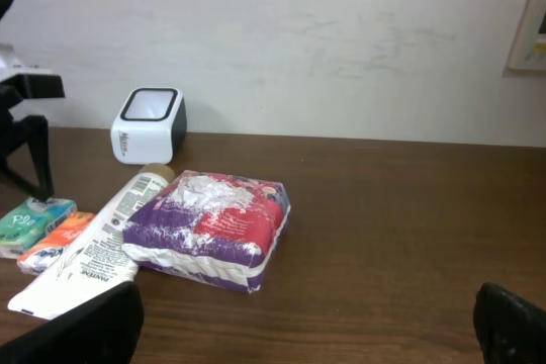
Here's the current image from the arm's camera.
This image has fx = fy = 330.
Which is closer to your fingertips, the white tube or the orange packet?
the white tube
In gripper-forward terms, how far away is the teal wipes pack from the tips?
approx. 219 mm
Is the teal wipes pack right of the gripper or left of it?
left
